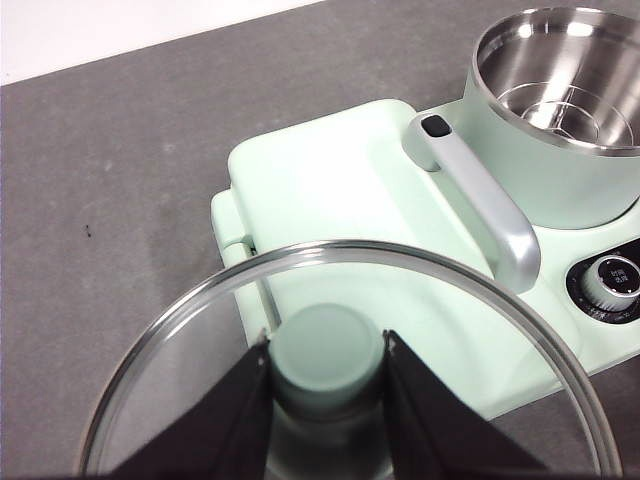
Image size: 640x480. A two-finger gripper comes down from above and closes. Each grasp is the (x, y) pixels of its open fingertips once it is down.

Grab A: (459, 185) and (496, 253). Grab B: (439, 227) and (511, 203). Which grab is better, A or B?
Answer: B

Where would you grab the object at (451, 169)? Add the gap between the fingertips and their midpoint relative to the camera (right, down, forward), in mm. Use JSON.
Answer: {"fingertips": [[433, 233], [524, 206]], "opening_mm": 66, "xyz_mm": [100, -14, 301]}

